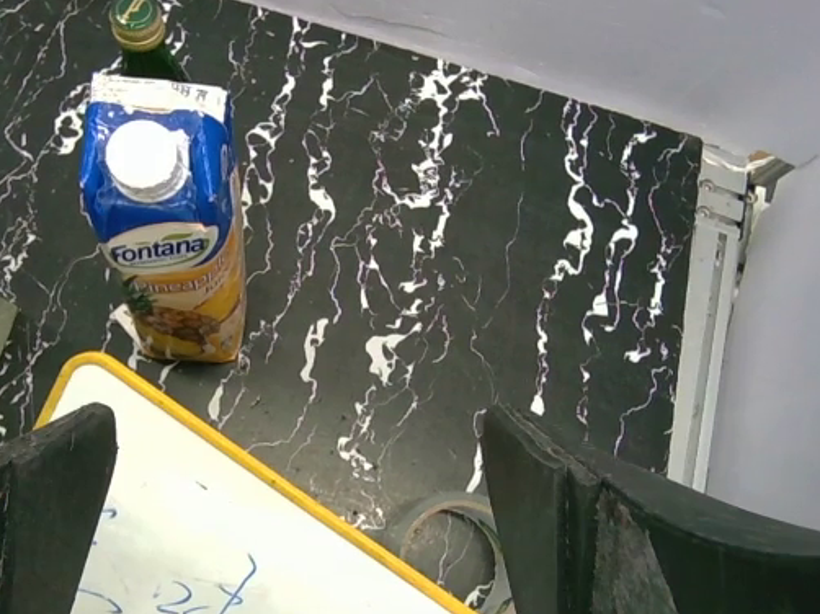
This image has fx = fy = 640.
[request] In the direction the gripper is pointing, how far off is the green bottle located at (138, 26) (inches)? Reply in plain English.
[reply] Approx. 10.6 inches.
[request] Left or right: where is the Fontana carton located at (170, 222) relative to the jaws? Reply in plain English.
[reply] Looks like left.
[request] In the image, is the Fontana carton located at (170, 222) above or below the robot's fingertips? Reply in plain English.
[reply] In the image, the Fontana carton located at (170, 222) is above the robot's fingertips.
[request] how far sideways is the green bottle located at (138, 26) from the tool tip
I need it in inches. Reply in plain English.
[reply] Roughly 3.7 inches left for the green bottle located at (138, 26).
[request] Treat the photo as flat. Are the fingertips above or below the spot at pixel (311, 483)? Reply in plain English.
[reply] In the photo, the fingertips are above the spot at pixel (311, 483).
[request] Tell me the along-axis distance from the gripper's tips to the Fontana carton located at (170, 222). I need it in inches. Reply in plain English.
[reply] The Fontana carton located at (170, 222): 5.4 inches.
